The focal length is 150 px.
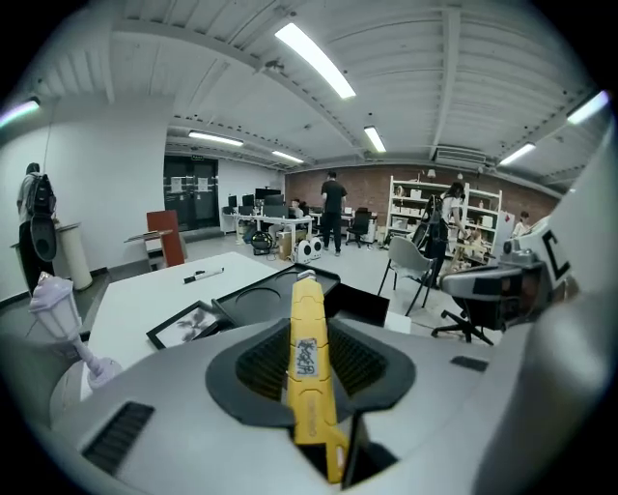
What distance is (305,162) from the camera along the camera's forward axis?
18.164ft

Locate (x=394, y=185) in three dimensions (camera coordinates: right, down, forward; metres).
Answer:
(2.609, -1.886, 3.873)

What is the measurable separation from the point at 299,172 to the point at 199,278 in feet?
21.87

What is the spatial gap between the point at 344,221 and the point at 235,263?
17.066 feet

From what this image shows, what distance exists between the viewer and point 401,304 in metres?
1.57

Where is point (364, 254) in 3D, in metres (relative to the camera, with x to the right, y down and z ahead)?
(1.364, 0.190, 3.427)

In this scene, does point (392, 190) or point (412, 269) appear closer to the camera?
point (412, 269)

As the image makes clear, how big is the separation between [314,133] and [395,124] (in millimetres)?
2034

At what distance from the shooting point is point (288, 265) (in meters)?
2.60

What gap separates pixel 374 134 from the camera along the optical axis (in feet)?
7.95

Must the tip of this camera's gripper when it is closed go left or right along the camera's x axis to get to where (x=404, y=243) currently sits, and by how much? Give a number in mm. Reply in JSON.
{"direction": "right", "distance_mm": 913}

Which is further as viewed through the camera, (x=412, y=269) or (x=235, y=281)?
(x=412, y=269)

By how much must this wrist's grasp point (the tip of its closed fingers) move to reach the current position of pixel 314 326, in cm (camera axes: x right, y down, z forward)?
(-0.4, 0.5, -1.0)

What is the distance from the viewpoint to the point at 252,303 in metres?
0.25

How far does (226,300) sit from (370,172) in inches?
222.60

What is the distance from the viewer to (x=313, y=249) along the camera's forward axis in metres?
2.80

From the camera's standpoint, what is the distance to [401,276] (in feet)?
4.42

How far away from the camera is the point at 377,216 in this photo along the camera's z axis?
14.596 feet

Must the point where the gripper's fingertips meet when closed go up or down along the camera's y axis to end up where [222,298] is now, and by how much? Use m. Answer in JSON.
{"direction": "down", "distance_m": 0.042}

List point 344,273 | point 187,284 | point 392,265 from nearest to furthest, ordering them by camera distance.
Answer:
point 187,284 → point 392,265 → point 344,273

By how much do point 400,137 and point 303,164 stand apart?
387.3 cm

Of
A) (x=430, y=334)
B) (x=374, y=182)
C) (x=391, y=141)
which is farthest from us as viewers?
(x=374, y=182)

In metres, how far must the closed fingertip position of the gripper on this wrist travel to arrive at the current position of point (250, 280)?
0.41

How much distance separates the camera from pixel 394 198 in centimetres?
379.3

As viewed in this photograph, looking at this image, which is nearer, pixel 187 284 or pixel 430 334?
pixel 187 284

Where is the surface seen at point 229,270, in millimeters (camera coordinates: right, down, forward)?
(-308, 90, 522)

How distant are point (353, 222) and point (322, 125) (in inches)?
111.23
